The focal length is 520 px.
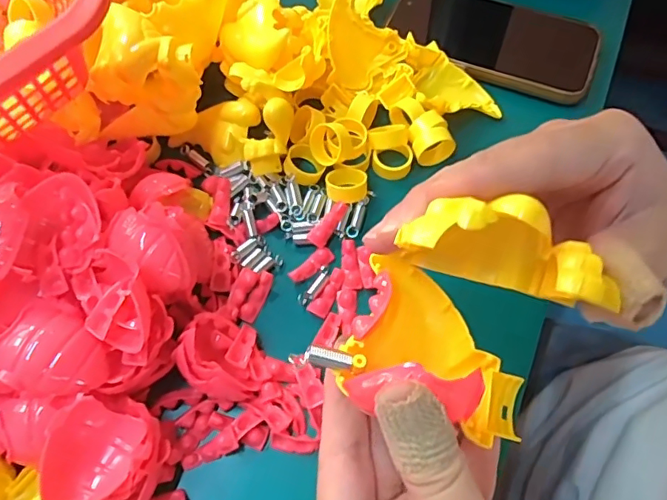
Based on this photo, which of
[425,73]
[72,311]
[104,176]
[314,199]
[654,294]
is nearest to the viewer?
[654,294]

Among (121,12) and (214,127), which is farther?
(214,127)

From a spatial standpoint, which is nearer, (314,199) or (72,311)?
(72,311)

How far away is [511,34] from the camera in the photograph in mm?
406

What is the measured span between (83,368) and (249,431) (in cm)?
8.4

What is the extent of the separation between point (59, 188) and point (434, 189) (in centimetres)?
17.9

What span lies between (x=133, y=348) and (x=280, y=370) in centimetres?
7.7

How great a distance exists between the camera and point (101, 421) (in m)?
0.228

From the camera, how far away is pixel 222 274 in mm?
293

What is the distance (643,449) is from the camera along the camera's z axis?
297 millimetres

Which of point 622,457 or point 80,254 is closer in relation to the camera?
point 80,254

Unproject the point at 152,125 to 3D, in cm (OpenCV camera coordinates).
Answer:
(-11.0, -7.6, 31.4)

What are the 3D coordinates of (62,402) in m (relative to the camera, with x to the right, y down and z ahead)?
(-0.117, 0.066, 0.222)

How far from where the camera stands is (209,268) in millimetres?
289

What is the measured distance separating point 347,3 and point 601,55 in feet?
0.620

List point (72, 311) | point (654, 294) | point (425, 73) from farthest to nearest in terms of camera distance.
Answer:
point (425, 73) > point (72, 311) > point (654, 294)

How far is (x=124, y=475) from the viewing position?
0.725 feet

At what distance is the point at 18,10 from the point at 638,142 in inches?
11.78

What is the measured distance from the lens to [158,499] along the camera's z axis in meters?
0.245

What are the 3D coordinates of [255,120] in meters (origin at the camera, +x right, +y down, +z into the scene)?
(-0.050, -0.083, 0.330)

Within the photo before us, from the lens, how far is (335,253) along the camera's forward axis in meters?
0.308

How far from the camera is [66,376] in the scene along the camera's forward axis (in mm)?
223

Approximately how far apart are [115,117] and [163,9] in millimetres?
71
